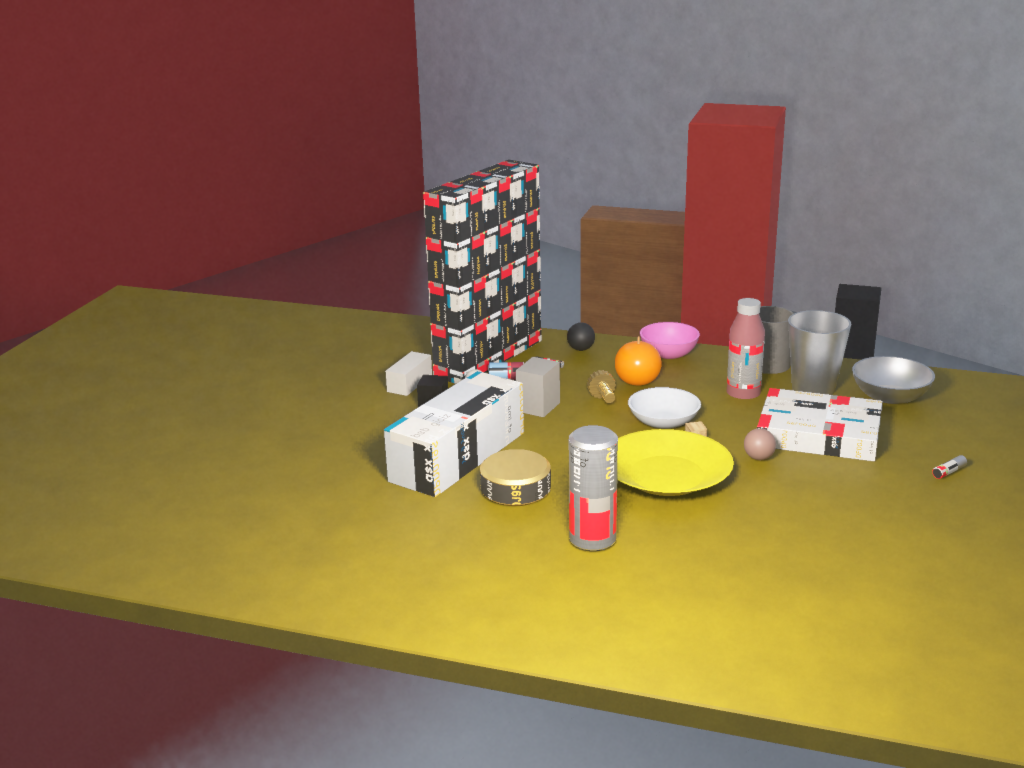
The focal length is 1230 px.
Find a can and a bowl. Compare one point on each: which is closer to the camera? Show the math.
Can: pixel (515, 477), depth ≈ 145.1 cm
Bowl: pixel (664, 407), depth ≈ 167.4 cm
Comparison: 145.1 < 167.4
Answer: can
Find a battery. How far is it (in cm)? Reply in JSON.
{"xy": [505, 369], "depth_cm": 176.2}
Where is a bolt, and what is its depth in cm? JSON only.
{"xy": [602, 385], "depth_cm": 169.5}
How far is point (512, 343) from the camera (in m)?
1.839
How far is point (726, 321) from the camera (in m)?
3.566
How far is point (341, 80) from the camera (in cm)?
511.5
